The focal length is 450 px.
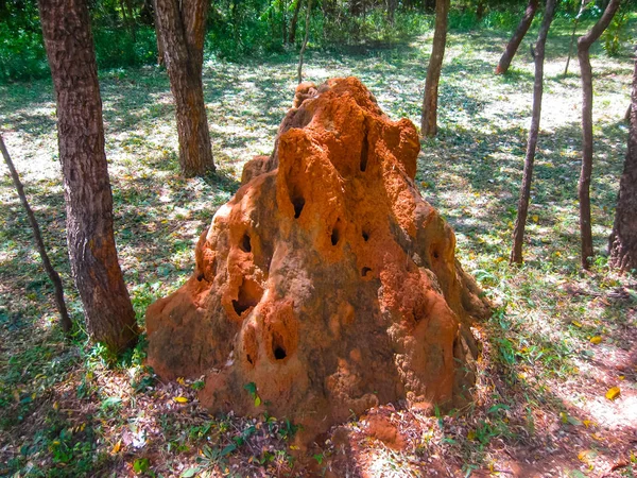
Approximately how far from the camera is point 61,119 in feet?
9.52

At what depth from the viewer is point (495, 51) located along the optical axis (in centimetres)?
1567

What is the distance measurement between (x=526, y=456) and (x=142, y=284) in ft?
12.1

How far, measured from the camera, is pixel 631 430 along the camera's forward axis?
2924mm

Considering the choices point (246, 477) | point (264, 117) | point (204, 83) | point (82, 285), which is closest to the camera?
point (246, 477)

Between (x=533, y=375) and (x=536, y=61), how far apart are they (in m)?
2.81

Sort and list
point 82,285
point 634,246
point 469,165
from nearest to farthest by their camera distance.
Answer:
point 82,285
point 634,246
point 469,165

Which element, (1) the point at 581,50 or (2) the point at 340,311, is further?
(1) the point at 581,50

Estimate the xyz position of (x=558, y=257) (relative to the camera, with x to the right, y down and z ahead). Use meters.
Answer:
(2.67, 0.21, 4.95)

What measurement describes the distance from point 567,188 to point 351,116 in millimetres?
5155

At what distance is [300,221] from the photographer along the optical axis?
2.93 metres

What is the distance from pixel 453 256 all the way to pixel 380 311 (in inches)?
33.2

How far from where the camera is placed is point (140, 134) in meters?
8.88

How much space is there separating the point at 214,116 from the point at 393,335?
837 centimetres

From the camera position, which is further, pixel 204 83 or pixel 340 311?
pixel 204 83

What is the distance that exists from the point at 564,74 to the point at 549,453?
41.1 feet

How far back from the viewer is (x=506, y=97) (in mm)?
11336

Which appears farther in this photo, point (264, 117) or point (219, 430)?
point (264, 117)

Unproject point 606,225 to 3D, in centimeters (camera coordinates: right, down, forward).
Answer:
(365, -17, 564)

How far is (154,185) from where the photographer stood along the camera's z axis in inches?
268

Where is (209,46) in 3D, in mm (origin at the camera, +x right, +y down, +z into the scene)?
(-3822, -6768, 15656)

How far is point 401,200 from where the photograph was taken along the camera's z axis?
3.17m

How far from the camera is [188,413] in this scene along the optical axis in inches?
118
